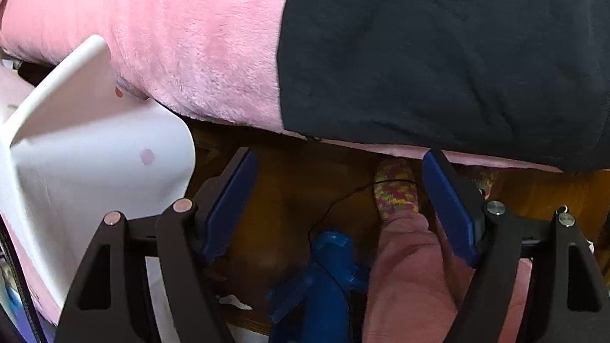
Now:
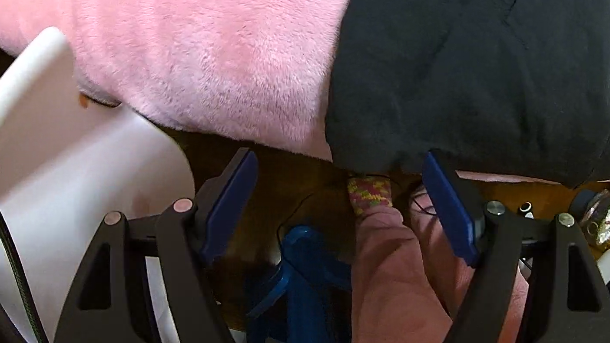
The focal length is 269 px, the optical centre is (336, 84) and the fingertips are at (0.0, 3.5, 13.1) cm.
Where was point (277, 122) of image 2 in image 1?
[255, 102]
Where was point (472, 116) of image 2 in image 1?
[413, 89]
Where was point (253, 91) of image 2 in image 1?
[232, 76]
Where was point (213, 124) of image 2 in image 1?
[212, 108]
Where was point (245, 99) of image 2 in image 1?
[228, 84]
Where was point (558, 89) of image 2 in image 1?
[513, 60]
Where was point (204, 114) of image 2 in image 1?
[205, 99]
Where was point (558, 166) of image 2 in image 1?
[540, 147]
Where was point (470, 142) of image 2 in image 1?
[418, 115]
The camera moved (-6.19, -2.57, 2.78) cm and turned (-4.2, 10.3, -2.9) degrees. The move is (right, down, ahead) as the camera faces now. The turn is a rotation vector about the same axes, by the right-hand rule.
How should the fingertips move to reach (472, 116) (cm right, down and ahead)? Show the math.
In image 1: (413, 89)
Lens distortion: too large to triangulate
Depth by eye ≈ 13.9 cm
Right of the camera ≈ 7.8 cm
Down from the camera ≈ 1.8 cm
From the fingertips = (right, down, depth) - fingertips = (7.8, 1.8, 13.9) - (0.0, 3.5, 13.1) = (7.8, -1.7, 0.8) cm
Between the fingers? no
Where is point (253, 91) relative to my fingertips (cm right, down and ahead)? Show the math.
In image 1: (232, 76)
Lens distortion: too large to triangulate
Depth by eye ≈ 13.6 cm
Right of the camera = (x - centre x) × depth / focal length = (253 - 336) × 13.6 / 269 = -4.2 cm
Down from the camera = (y - centre y) × depth / focal length = (91 - 84) × 13.6 / 269 = 0.4 cm
From the fingertips = (right, down, depth) - fingertips = (-4.2, 0.4, 13.6) - (0.0, 3.5, 13.1) = (-4.2, -3.1, 0.5) cm
Between the fingers? no
